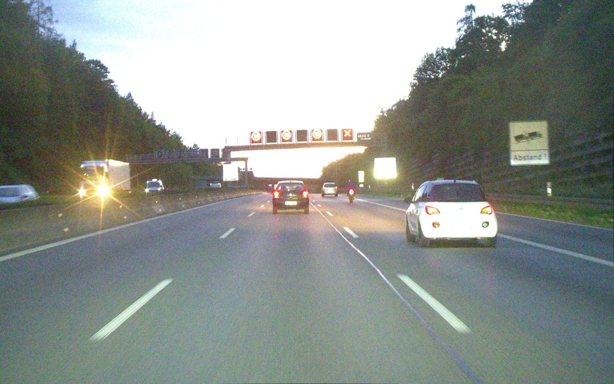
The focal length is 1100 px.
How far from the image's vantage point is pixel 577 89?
58.2m

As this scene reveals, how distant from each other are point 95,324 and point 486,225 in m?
12.2

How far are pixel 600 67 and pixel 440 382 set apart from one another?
47.3m

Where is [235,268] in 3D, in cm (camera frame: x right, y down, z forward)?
(-115, 133, 1818)

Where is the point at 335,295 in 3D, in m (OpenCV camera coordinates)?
(0.39, 1.36, 13.93)

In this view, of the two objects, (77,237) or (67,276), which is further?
(77,237)

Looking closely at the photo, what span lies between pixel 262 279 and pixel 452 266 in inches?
155

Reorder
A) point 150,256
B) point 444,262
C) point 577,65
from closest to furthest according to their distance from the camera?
point 444,262, point 150,256, point 577,65

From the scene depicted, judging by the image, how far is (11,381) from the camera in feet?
26.6

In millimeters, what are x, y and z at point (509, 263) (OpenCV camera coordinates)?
(3560, 1306, 19093)

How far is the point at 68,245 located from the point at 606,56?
132 ft

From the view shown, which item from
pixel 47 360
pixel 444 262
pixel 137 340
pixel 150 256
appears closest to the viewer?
pixel 47 360

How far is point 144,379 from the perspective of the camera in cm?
824

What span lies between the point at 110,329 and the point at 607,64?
5008 cm

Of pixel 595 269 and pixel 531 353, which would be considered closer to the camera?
pixel 531 353

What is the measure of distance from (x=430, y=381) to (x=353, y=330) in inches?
103

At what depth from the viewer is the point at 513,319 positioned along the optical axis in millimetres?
11804

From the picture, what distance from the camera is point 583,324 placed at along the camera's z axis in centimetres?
1121

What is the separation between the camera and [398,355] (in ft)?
30.6

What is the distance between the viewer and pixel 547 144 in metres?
55.7

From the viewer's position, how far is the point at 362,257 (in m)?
20.7

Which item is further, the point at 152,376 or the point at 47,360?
the point at 47,360

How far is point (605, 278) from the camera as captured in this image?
53.5 feet
